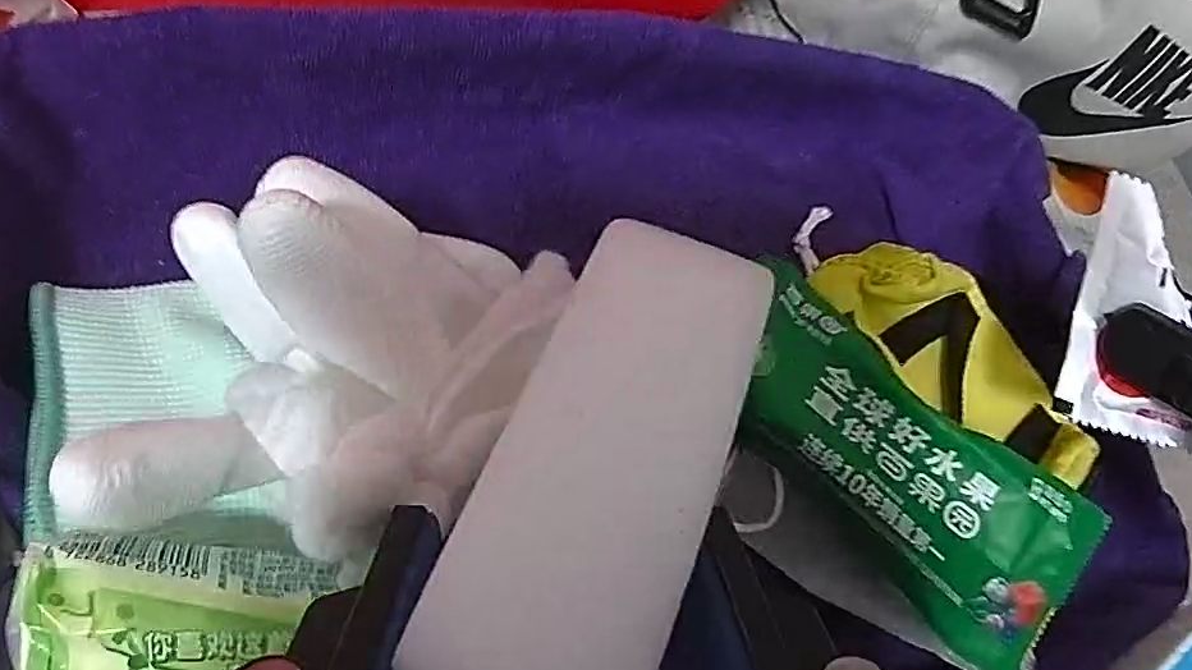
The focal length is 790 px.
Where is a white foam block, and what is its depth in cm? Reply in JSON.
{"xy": [532, 645], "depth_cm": 8.5}
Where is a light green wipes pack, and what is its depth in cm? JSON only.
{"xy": [127, 622], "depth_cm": 10.1}
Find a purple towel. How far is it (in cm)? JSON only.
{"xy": [49, 154], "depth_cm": 15.7}
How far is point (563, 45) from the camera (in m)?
0.206
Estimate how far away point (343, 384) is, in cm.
12.3
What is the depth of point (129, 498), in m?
0.104
